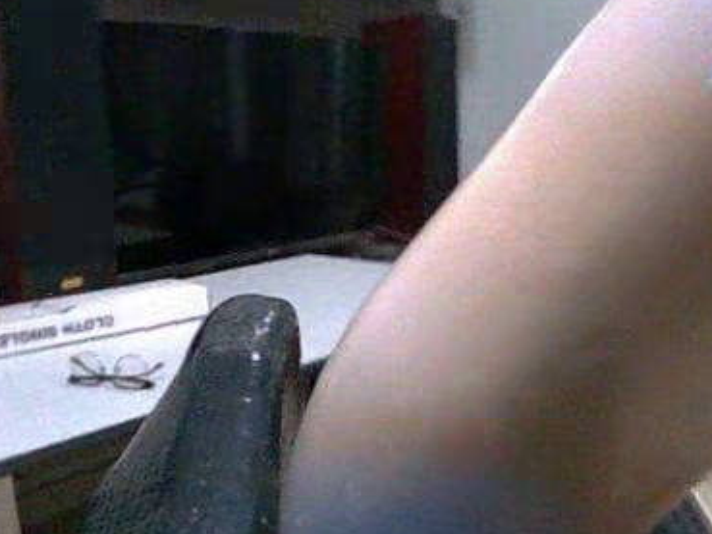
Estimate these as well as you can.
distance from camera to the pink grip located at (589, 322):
3 inches.
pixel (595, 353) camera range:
3 inches.
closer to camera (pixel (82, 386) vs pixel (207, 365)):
Pixel (207, 365).
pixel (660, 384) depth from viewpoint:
3 inches.
